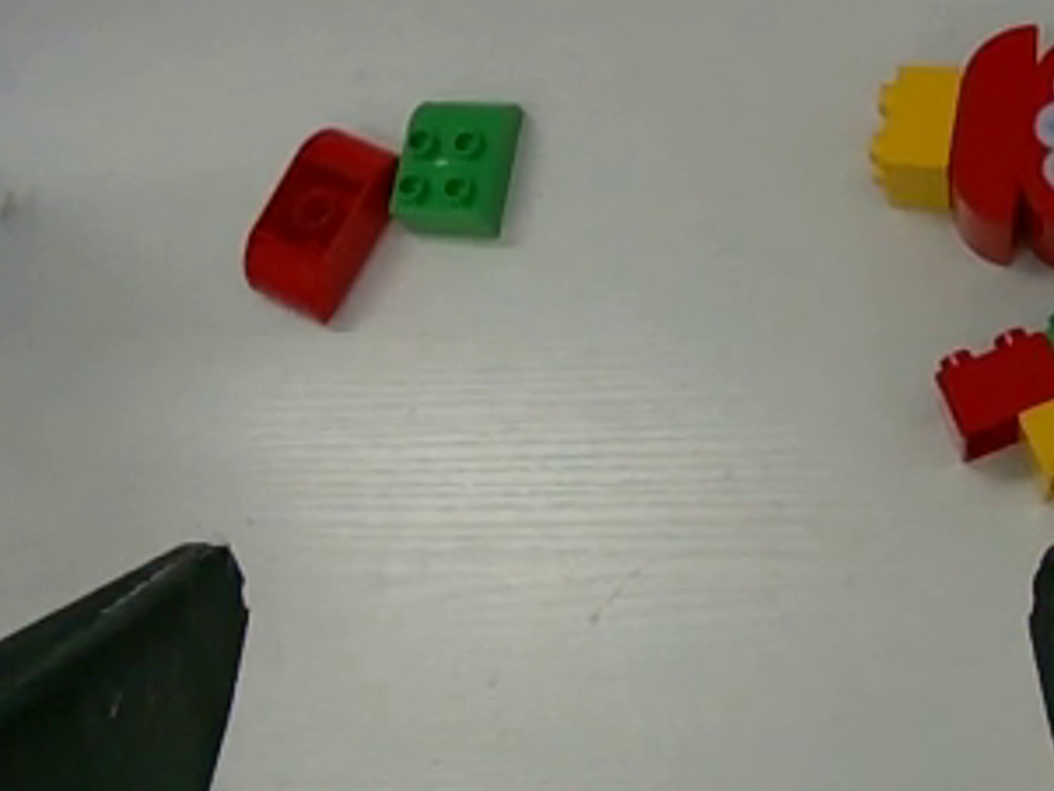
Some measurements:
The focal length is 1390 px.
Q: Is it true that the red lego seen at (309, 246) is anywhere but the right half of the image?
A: yes
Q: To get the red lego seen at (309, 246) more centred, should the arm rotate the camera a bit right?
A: no
